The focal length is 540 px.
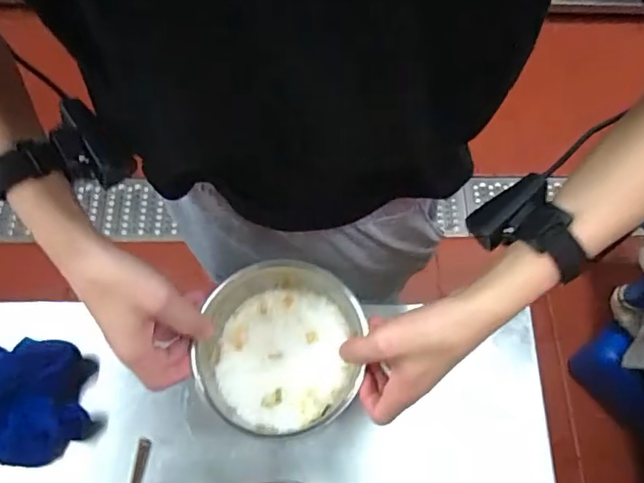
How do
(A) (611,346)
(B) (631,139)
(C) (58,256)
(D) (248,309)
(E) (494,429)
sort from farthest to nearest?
(A) (611,346)
(E) (494,429)
(D) (248,309)
(C) (58,256)
(B) (631,139)

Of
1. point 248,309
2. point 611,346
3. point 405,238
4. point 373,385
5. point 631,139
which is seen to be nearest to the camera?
point 631,139

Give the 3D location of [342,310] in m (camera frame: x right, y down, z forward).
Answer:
(0.021, 0.070, 0.546)

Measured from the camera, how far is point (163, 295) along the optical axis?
0.417 m

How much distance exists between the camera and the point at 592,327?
4.354ft

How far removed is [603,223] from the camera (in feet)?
1.185

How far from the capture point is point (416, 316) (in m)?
0.396

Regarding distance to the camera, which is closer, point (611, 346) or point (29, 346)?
point (29, 346)

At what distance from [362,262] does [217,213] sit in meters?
0.203

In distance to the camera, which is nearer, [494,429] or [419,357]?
[419,357]

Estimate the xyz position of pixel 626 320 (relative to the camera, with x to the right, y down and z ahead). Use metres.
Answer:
(0.723, 0.189, 1.237)

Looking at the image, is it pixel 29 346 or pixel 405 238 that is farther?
pixel 405 238

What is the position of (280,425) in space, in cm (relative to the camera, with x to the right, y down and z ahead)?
(-3.8, 17.0, 50.2)

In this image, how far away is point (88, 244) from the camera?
40.8 cm

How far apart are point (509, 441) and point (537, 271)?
329 mm

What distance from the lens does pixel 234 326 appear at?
558mm

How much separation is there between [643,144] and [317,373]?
344 mm

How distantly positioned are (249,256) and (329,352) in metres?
0.257

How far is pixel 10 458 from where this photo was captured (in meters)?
0.575

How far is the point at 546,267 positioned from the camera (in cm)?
37.2

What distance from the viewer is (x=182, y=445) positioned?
1.919 ft

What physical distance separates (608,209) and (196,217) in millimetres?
475

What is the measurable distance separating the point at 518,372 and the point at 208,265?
1.521 ft
